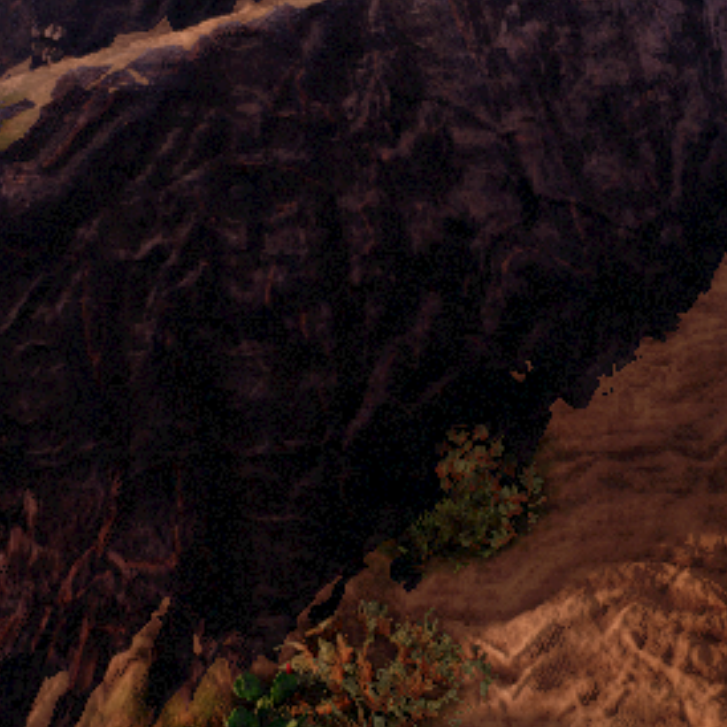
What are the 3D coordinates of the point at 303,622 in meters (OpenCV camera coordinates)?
(-0.31, 1.46, 5.38)

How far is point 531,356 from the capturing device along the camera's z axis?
6.92m

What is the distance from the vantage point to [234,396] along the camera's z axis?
611 cm

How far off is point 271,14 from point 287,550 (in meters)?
4.78

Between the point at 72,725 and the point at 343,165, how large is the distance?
13.9 feet

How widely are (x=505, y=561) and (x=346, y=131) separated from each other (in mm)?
3733

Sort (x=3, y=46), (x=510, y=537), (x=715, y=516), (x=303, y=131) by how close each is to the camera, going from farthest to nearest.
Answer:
(x=3, y=46)
(x=303, y=131)
(x=510, y=537)
(x=715, y=516)

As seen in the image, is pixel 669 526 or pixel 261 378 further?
pixel 261 378

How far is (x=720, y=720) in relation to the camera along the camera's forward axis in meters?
4.12

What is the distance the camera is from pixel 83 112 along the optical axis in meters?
7.14

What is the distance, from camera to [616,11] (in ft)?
27.8

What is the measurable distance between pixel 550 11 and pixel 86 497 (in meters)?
6.22

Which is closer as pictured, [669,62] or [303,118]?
[303,118]

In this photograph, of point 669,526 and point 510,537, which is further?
point 510,537

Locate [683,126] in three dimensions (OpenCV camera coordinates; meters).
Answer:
(3.39, -2.51, 8.40)

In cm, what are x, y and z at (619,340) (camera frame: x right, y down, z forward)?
(223, -22, 722)

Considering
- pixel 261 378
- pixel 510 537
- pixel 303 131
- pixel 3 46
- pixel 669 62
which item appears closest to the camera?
pixel 510 537

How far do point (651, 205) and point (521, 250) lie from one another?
164 centimetres

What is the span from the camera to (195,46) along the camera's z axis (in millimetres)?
7427

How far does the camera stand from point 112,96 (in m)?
7.20

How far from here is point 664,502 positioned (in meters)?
5.40

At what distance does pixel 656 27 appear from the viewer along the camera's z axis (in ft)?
28.0

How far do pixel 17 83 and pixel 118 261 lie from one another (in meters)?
2.46
